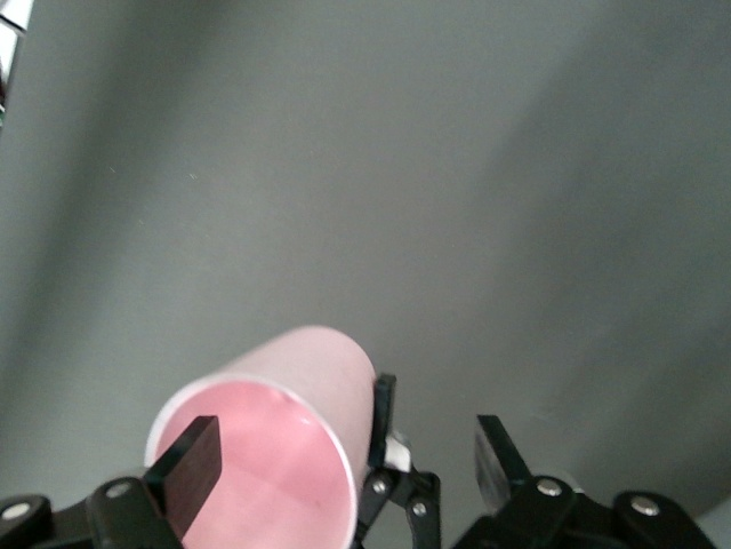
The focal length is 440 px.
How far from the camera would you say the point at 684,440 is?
662mm

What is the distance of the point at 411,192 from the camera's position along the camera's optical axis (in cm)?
56.3

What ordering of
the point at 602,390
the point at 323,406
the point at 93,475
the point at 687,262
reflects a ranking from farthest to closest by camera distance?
the point at 93,475
the point at 602,390
the point at 687,262
the point at 323,406

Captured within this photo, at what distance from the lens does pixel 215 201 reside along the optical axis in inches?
22.92

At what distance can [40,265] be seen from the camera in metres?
0.63

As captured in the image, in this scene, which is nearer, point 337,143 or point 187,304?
point 337,143

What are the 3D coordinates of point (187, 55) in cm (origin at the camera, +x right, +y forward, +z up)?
(-21.6, 52.3, 26.3)

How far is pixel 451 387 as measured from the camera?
656 millimetres

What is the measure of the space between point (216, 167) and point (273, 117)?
10.0 centimetres

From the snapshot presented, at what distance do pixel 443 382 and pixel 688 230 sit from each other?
1.240 feet

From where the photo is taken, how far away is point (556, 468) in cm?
69.6

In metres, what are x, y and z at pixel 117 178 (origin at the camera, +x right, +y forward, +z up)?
(-0.333, 0.580, 0.129)

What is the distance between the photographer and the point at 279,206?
0.58 meters

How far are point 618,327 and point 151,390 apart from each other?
0.70 m

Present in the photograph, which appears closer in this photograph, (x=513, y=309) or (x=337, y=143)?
(x=337, y=143)

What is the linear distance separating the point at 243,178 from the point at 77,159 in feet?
0.73

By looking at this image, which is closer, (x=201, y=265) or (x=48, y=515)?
(x=48, y=515)

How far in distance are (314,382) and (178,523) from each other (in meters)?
0.06

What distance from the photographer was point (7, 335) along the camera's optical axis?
2.228 ft

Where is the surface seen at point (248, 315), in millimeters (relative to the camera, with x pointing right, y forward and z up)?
(-173, 637, -56)

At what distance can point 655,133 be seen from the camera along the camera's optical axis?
0.52 meters

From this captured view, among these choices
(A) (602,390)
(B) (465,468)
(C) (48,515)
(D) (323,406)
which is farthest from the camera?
(B) (465,468)

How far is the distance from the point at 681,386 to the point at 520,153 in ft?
1.36
